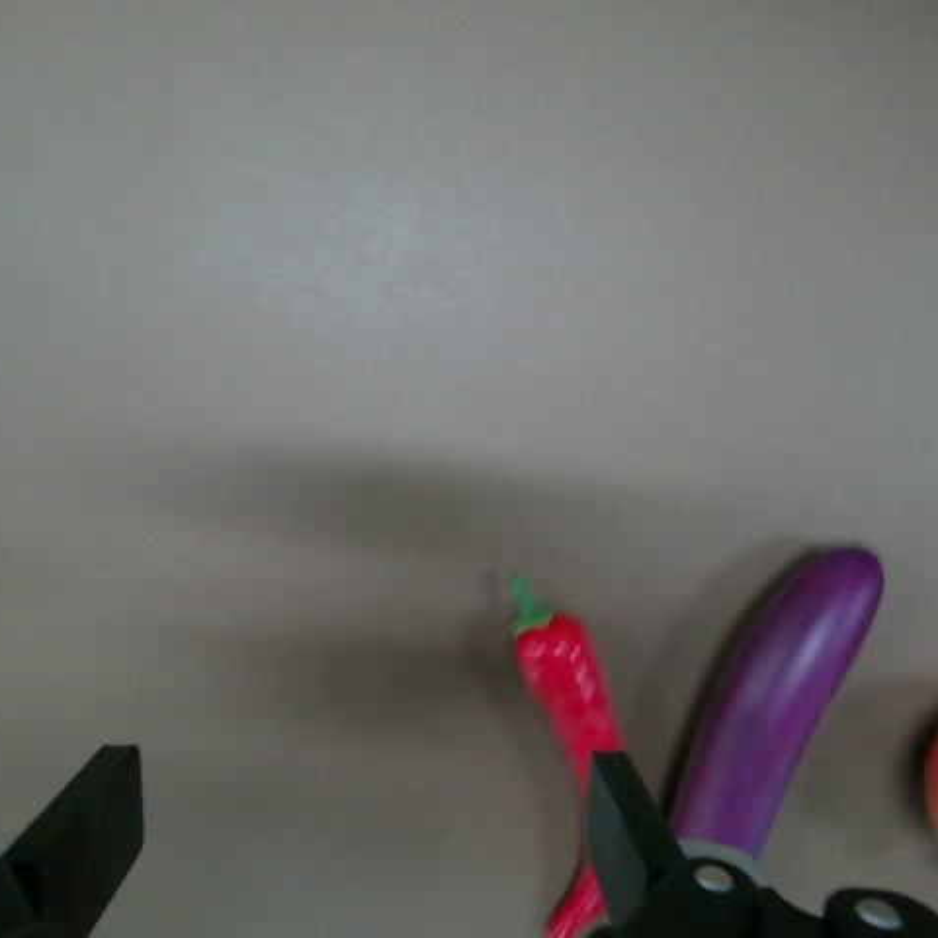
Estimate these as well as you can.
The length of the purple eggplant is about 13.4 centimetres.
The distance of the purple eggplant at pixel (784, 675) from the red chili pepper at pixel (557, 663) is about 8.8 centimetres.
